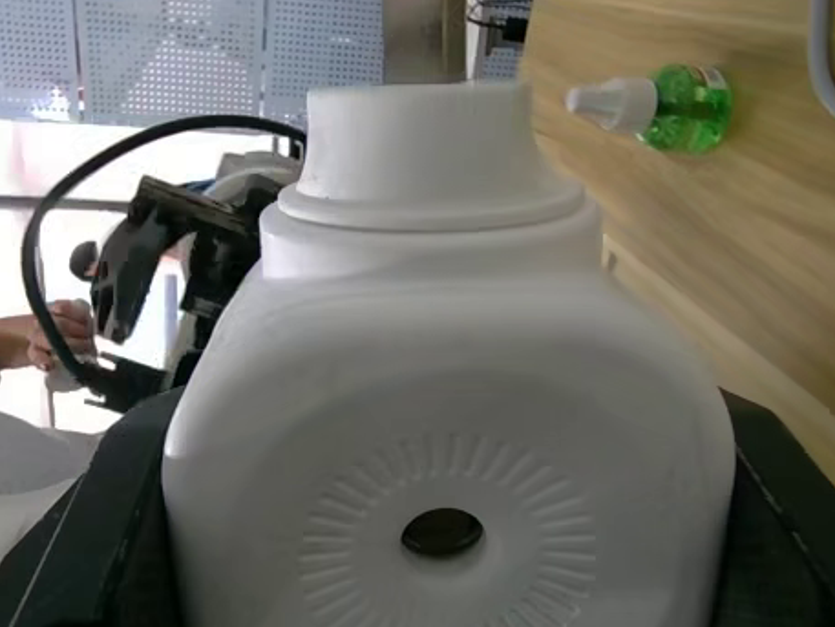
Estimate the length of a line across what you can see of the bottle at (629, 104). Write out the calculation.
Actual span ≈ 7.8 cm
Endpoints: (567, 100), (729, 111)
Apparent span = √((729 - 567)² + (111 - 100)²) = 162 px
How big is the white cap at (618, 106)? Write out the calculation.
Actual span ≈ 4.7 cm
Endpoints: (567, 106), (656, 106)
Apparent span = 656 - 567 = 89 px
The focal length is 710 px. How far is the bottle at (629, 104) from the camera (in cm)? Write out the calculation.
Distance from the camera = focal length × actual span / apparent span = 710 × 7.8 / 162 = 34.2 cm
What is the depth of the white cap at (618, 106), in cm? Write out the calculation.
Distance from the camera = focal length × actual span / apparent span = 710 × 4.7 / 89 = 37.5 cm
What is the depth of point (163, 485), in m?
0.071
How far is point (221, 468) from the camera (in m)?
0.066
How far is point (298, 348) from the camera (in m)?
0.064
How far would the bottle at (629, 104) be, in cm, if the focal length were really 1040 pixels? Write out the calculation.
Distance from the camera = focal length × actual span / apparent span = 1040 × 7.8 / 162 = 50.1 cm
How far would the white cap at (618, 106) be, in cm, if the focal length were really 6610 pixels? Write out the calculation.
Distance from the camera = focal length × actual span / apparent span = 6610 × 4.7 / 89 = 349.1 cm
